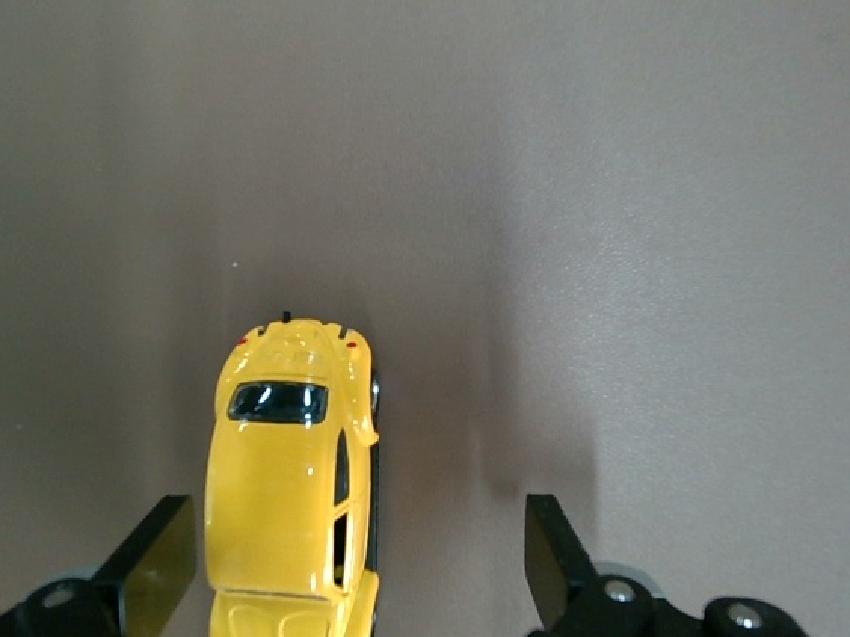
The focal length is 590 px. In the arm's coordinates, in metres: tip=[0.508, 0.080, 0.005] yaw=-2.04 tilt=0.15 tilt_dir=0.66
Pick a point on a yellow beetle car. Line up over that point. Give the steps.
Yellow beetle car: pixel (293, 461)
Spot straight below the gripper: (360, 508)
Error right in the picture ≈ -0.013 m
Error up in the picture ≈ 0.019 m
Picture right, in the arm's axes = (cos(yaw), sin(yaw)) = (cos(-2.04), sin(-2.04)) = (-0.452, -0.892)
Picture up, in the arm's axes = (-sin(yaw), cos(yaw)) = (0.892, -0.452)
Move = error right * picture right + error up * picture up = -0.013 * (-0.452, -0.892) + 0.019 * (0.892, -0.452) = (0.023, 0.003) m
New position = tip + move = (0.508, 0.080) + (0.023, 0.003) = (0.531, 0.083) m
Distance to move = sqrt(0.023^2 + 0.003^2) = 0.023 m
Lined up to begin with (within 0.02 m)? 0.023 >= 0.02, so no
